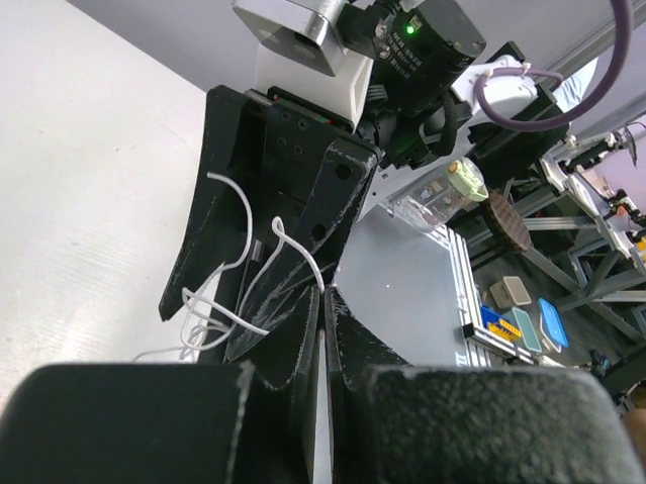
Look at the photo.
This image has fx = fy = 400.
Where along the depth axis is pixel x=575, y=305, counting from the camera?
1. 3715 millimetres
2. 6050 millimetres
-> 1
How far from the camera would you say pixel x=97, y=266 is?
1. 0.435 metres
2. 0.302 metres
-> 1
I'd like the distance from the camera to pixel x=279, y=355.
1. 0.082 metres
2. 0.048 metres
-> 1
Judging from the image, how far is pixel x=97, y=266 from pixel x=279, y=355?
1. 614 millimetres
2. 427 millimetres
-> 2
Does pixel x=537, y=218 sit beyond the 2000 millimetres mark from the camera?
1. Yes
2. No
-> 1
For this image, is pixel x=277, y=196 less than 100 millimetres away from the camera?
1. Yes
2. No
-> 2
